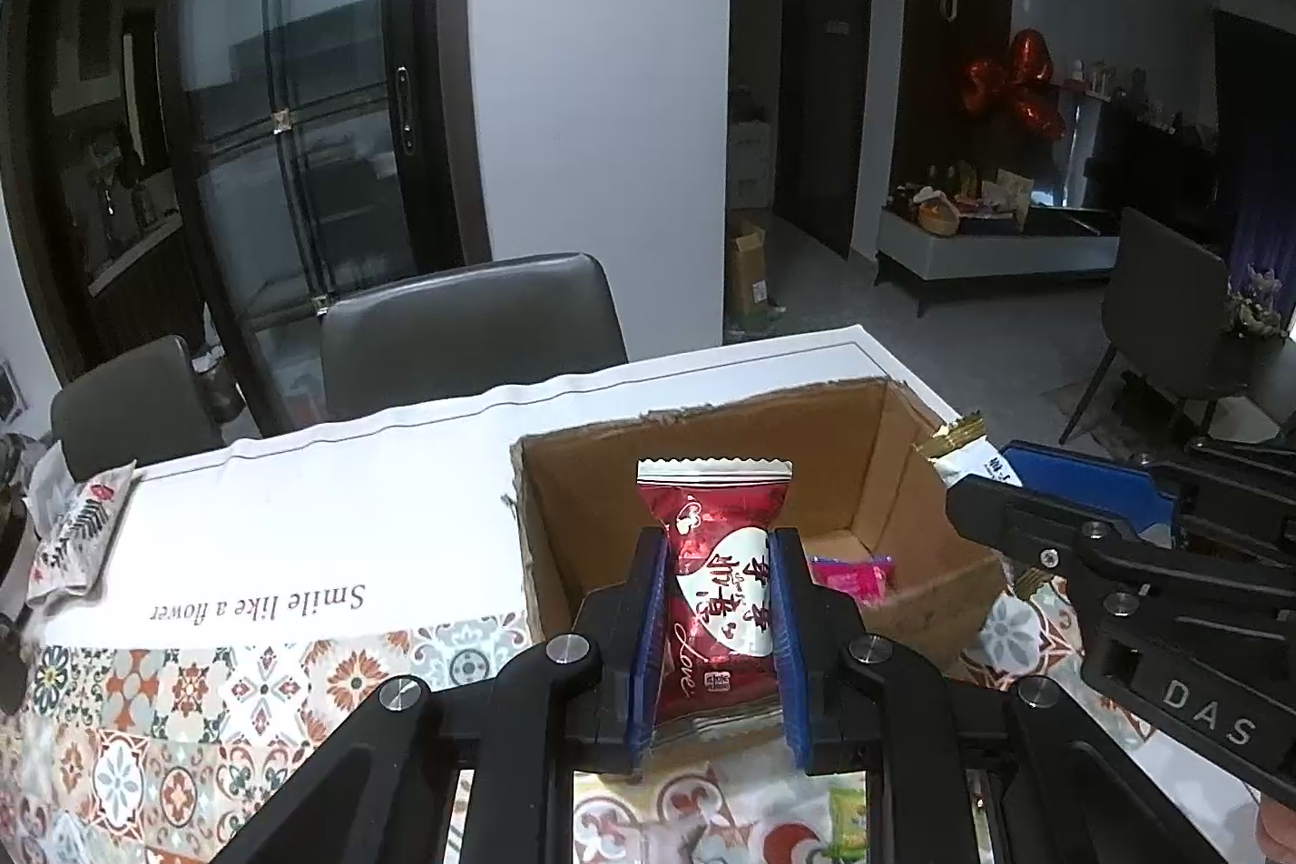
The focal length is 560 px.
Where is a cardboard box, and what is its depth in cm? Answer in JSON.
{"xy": [747, 291], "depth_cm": 153.6}
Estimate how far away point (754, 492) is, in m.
0.12
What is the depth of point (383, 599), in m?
0.35
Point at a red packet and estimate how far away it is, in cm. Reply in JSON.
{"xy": [716, 508], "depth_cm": 11.7}
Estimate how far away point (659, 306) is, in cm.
145.5
